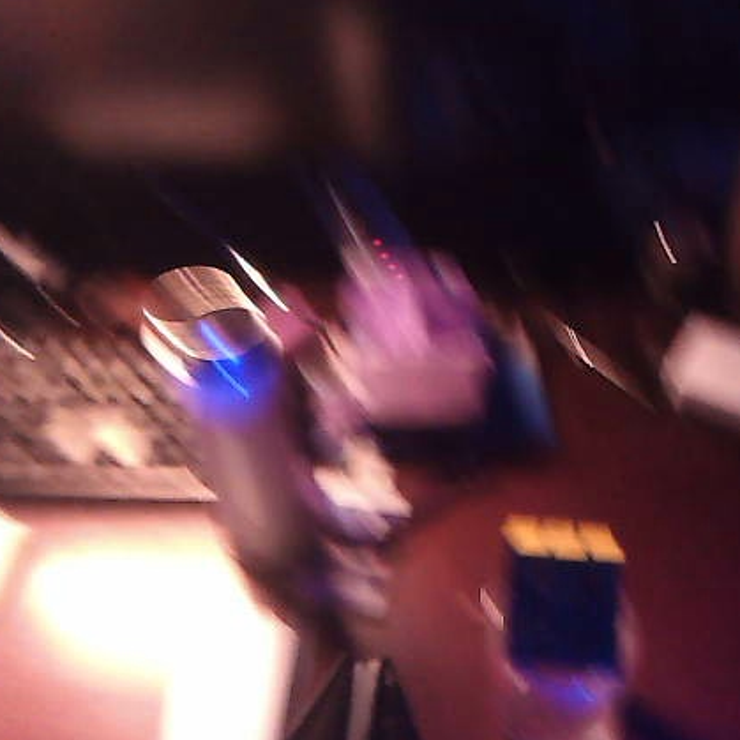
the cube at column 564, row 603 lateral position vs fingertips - 68 millimetres to the right
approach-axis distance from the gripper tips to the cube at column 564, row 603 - 225 millimetres
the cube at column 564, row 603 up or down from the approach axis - down
